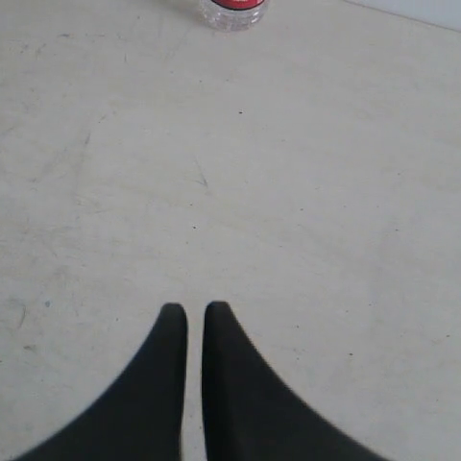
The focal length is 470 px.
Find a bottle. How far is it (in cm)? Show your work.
Pixel: (229, 19)
Edges: (204, 15), (262, 15)
Apparent size = 262 − 204 = 58 px
Physical size ≈ 5.4 cm
Depth = focal length × physical size / apparent size = 470 × 5.4 / 58 = 43.8 cm
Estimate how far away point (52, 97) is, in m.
0.43
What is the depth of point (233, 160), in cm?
41.4
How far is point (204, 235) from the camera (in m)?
0.40
